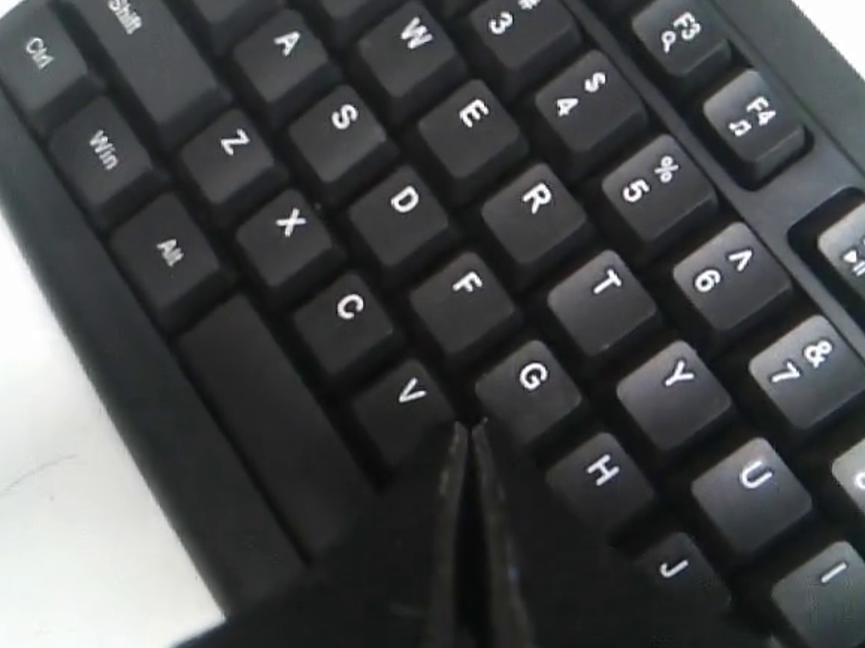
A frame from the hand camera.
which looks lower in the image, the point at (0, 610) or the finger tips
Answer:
the point at (0, 610)
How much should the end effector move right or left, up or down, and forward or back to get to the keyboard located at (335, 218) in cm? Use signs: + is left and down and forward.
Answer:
(2.4, -4.2, 3.0)
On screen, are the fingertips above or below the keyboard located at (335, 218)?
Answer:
below
